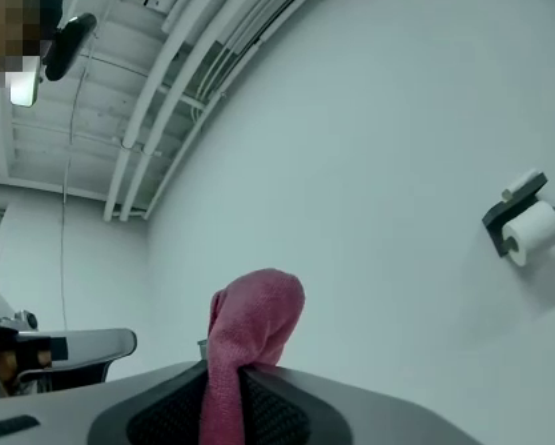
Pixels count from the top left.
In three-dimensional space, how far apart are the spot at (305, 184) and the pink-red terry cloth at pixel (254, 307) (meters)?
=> 0.699 meters
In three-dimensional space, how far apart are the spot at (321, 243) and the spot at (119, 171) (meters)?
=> 1.672 meters
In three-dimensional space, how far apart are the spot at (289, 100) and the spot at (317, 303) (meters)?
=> 0.876 meters
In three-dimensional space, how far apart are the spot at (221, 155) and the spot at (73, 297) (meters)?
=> 1.663 meters
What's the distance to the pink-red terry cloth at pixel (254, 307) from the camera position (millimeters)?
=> 99 millimeters
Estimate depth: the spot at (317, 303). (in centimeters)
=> 61.7 centimeters
